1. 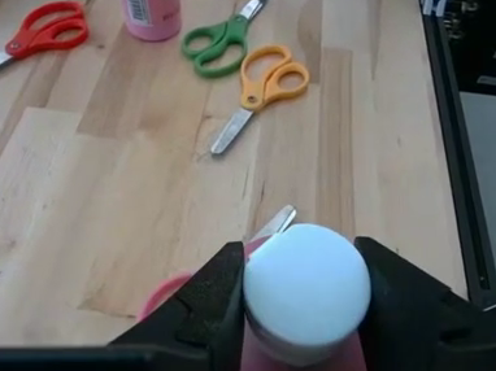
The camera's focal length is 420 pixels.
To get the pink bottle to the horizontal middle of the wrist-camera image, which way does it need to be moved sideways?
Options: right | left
right
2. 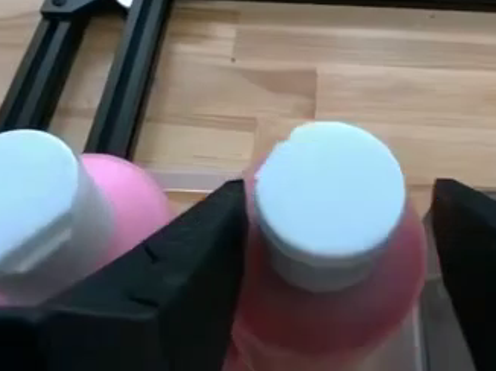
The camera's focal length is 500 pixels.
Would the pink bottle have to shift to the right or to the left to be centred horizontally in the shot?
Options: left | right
left
